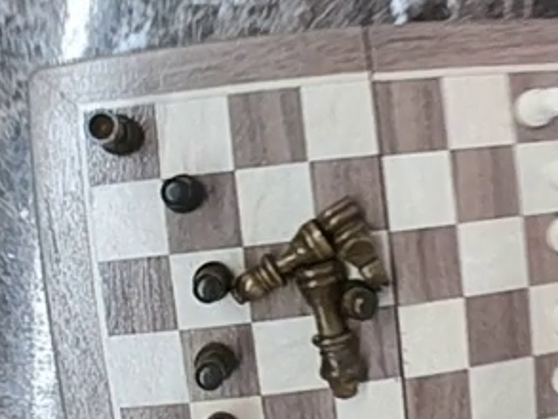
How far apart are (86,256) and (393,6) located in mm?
174

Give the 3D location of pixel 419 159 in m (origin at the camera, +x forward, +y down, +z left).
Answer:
(0.261, -0.021, -0.057)

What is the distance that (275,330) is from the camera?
0.851 ft

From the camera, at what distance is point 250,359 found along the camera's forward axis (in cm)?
25.9

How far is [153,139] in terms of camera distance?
0.259m

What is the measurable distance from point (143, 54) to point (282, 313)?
0.391 ft

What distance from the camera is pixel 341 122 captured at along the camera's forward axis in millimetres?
260

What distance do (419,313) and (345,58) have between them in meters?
0.108

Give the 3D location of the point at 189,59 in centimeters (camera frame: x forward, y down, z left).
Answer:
(25.9, -6.0, 3.7)

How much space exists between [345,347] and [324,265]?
3.3 centimetres

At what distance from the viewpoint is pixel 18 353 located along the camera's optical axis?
282mm

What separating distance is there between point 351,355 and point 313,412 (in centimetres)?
3.3

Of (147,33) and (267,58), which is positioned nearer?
(267,58)

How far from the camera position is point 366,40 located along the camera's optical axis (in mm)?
260

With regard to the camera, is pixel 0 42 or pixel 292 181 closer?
pixel 292 181

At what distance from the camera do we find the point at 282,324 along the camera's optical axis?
0.851 ft

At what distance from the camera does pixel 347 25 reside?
0.938 feet

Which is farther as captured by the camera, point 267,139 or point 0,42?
point 0,42

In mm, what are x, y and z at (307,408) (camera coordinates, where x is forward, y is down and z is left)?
(260, 82, -11)

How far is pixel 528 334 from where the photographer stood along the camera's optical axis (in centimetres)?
26.2

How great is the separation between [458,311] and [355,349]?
0.154ft
